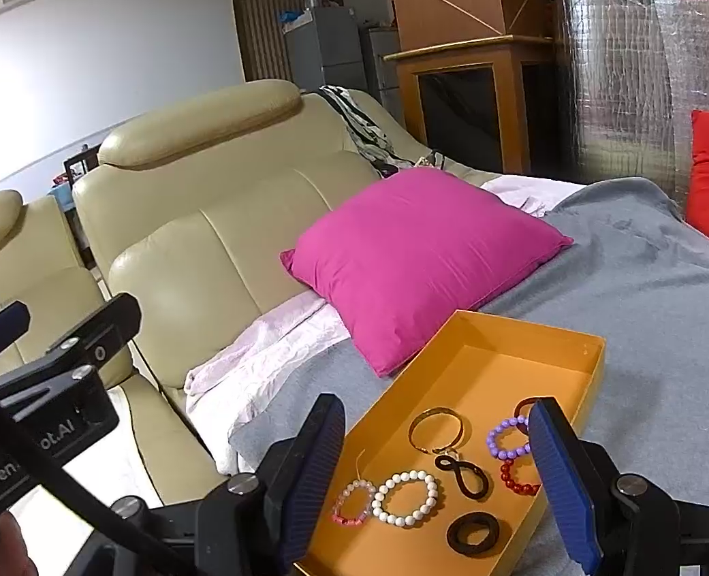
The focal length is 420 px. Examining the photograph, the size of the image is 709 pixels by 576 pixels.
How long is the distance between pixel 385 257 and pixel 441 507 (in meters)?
0.37

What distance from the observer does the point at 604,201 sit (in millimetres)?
729

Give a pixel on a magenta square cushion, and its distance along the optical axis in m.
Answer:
(426, 250), 0.616 m

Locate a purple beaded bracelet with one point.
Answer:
(509,439)

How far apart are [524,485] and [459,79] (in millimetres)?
1083

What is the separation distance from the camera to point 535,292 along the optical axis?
0.62 meters

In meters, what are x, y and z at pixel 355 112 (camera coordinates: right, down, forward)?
(-0.012, -0.496, 1.121)

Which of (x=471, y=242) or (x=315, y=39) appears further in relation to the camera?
(x=315, y=39)

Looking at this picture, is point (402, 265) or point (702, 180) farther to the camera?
point (702, 180)

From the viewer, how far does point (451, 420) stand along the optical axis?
449 millimetres

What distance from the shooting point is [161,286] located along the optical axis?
0.74m

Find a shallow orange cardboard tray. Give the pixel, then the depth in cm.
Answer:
(494, 337), 51.2 cm

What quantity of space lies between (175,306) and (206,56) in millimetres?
4197

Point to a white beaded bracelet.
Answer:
(404, 498)

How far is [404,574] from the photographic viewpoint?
1.015ft

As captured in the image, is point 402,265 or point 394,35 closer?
point 402,265

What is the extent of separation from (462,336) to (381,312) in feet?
0.38

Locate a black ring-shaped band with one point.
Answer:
[474, 534]

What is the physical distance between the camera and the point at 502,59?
0.93m

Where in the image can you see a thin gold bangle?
(435, 426)

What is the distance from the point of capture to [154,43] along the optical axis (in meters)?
3.42

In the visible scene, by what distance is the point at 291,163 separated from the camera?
96.4cm

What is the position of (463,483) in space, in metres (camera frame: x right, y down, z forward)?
(0.102, 0.195, 0.374)
